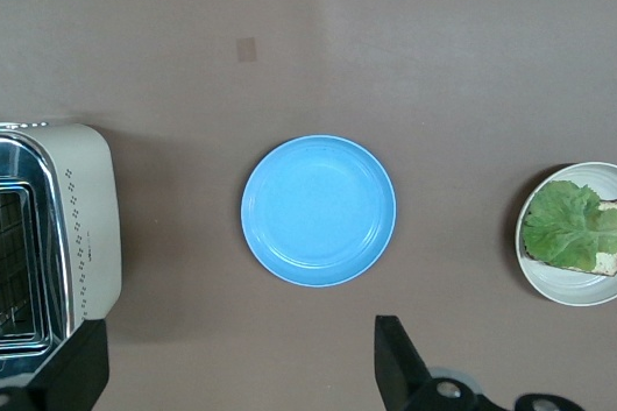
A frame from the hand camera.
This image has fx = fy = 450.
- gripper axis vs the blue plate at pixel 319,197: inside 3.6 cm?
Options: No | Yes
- No
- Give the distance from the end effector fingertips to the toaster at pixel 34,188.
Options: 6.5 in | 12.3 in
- 12.3 in
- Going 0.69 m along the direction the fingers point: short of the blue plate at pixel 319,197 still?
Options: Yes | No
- No
